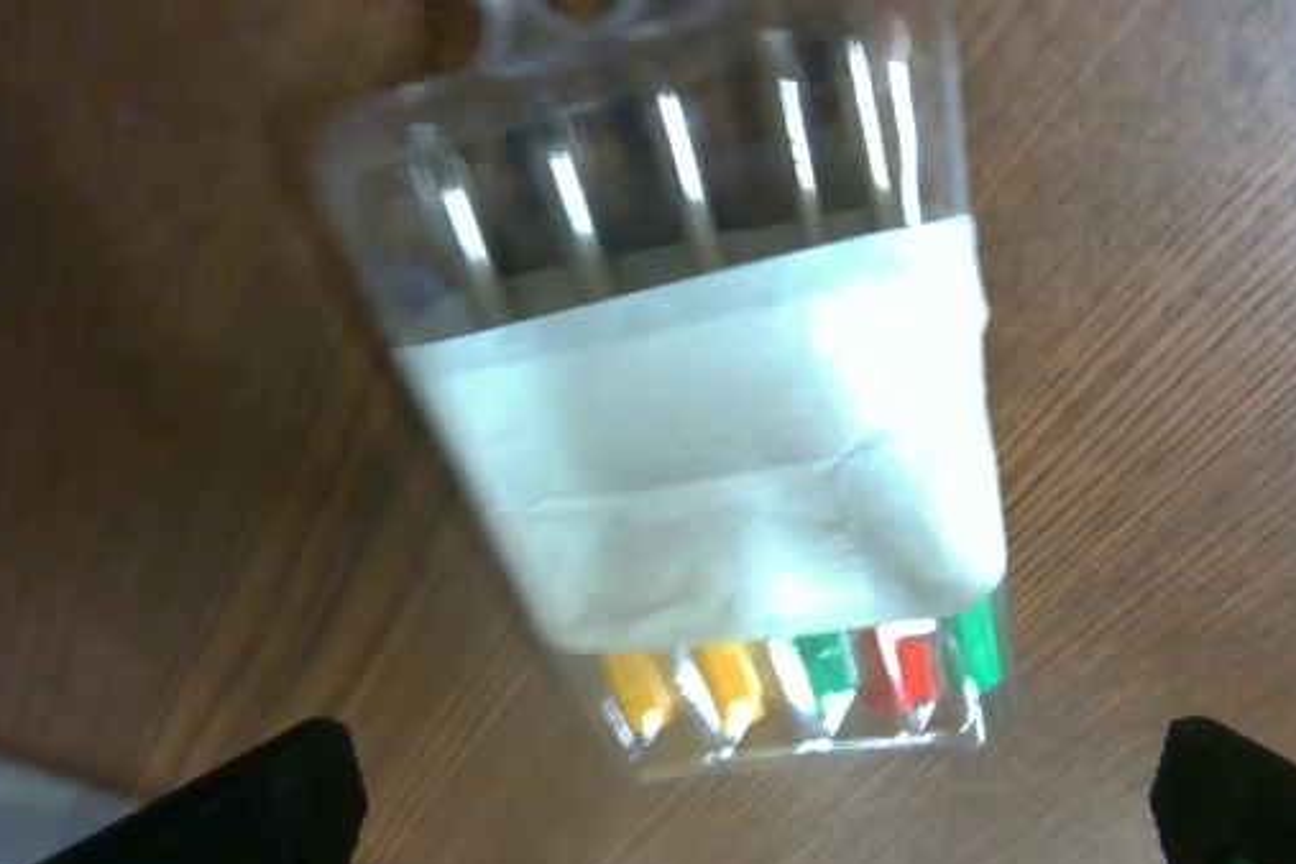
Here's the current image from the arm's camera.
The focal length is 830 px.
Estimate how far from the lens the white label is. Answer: From the viewpoint of this photo, the white label is 10.3 centimetres away.
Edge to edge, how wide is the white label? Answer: The physical width of the white label comes out to 6.8 centimetres.
